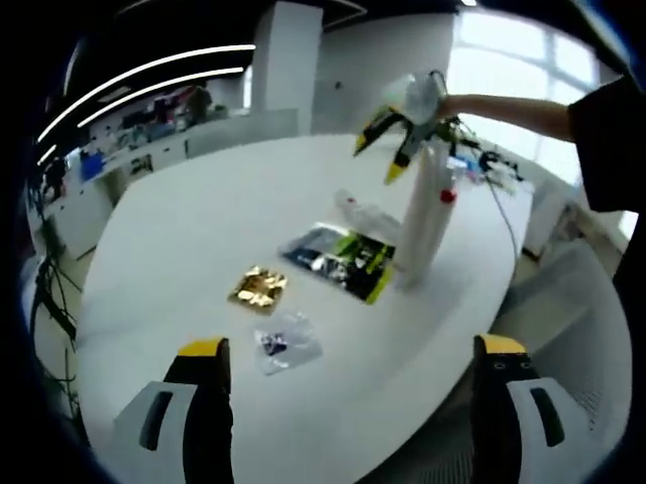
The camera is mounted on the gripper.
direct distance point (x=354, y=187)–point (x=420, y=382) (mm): 460
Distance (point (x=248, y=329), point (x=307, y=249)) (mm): 150
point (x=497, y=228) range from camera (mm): 450
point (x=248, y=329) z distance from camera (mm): 209
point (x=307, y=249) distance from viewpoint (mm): 319
